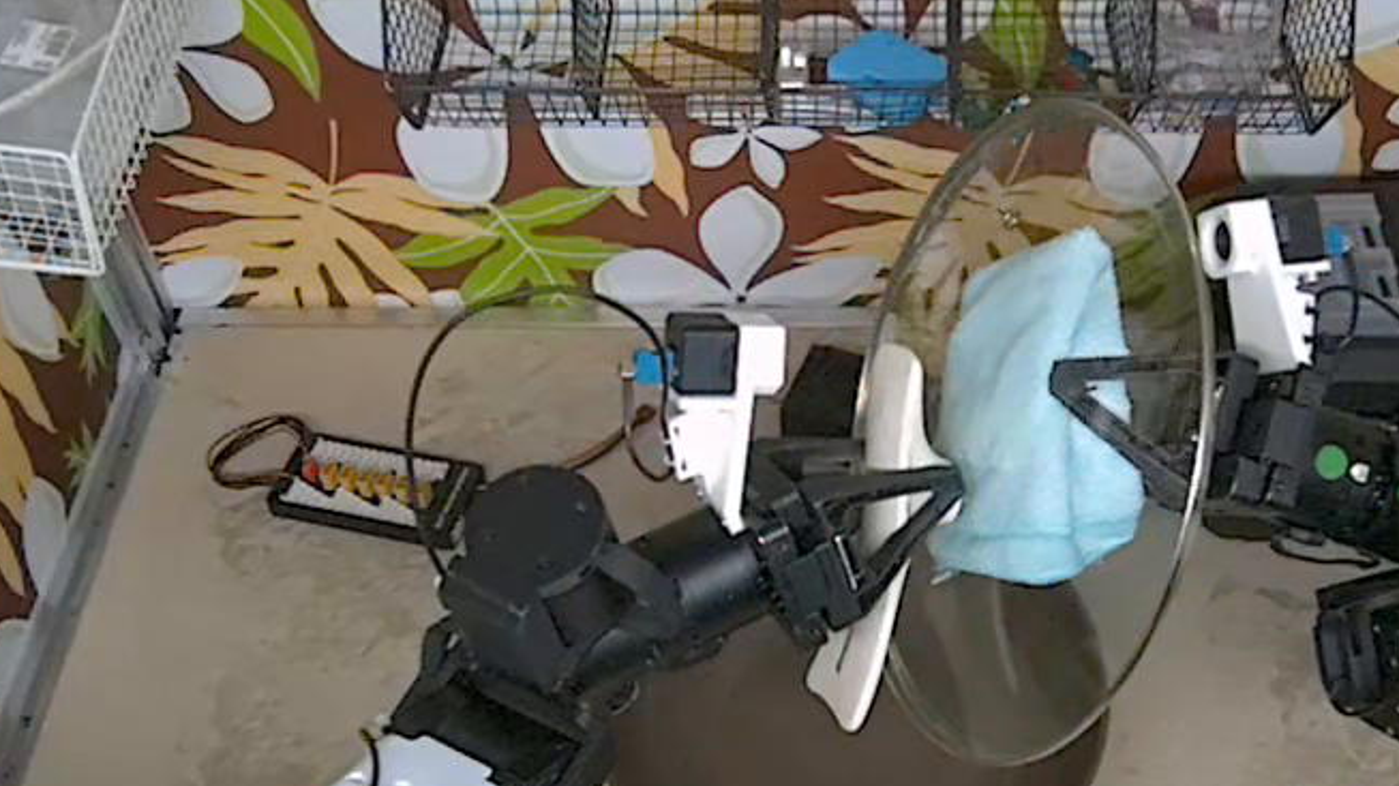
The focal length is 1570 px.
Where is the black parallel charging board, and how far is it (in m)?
(337, 482), 1.108 m
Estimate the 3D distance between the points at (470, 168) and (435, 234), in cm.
8.0
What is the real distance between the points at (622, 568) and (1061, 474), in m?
0.199
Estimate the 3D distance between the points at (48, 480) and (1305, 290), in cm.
88.6
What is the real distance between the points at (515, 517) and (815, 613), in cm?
13.7
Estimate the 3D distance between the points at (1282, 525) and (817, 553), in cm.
20.9
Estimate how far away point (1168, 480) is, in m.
0.693
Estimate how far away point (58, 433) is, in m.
1.144
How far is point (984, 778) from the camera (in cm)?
90.7
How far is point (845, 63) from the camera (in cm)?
97.3
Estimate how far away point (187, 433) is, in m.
1.166
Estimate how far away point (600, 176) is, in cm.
117.2
